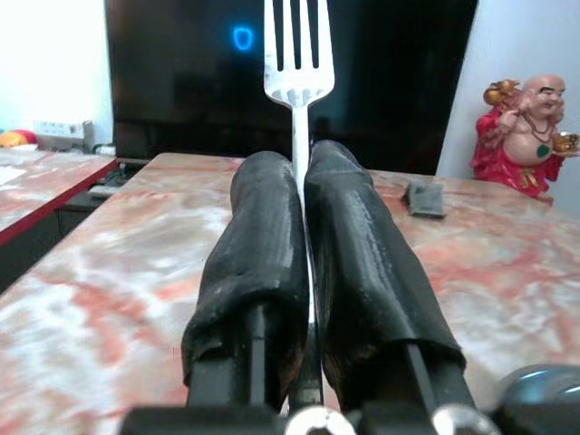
Between the fork at x=300, y=84 and the spot at pixel x=407, y=178, the one closer to the camera is the fork at x=300, y=84.
The depth at the spot at pixel x=497, y=164 is 48.9 inches.
The spot at pixel x=41, y=130 lies at a distance from the fork at x=300, y=84 of about 57.9 inches.
The distance from the camera to the spot at pixel x=395, y=238 is 2.8 inches.
Checking the spot at pixel x=554, y=120 against the spot at pixel x=492, y=278, the one with less depth is the spot at pixel x=492, y=278.
